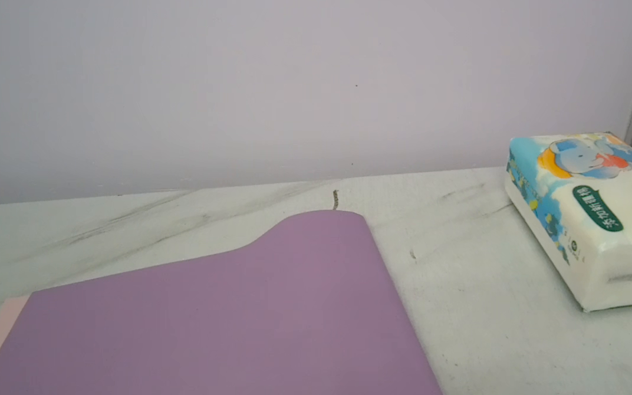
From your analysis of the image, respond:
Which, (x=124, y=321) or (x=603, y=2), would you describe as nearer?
(x=124, y=321)

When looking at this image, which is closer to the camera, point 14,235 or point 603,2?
point 603,2

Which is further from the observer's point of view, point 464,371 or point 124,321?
point 124,321

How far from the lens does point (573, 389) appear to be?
189mm

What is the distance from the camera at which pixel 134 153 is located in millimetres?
443

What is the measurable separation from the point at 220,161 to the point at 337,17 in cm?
17.9

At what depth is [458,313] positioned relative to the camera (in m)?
0.245

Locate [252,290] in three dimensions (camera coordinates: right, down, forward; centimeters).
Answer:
(-4.3, 6.3, 29.5)

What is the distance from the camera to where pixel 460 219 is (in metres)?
0.328

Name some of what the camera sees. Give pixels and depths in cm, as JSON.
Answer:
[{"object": "tissue pack", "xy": [622, 219], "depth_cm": 20.4}, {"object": "flat lilac paper sheet", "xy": [230, 366], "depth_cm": 24.4}]

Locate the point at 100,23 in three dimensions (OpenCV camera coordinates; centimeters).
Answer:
(-18.0, -13.9, 39.2)

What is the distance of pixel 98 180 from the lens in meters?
0.459

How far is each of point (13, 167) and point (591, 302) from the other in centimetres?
53.1

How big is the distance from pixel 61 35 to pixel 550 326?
1.483 ft

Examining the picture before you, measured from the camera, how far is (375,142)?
1.359 feet

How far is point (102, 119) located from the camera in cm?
43.1

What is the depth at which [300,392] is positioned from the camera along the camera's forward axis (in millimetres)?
220

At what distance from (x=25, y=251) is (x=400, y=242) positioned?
312 mm
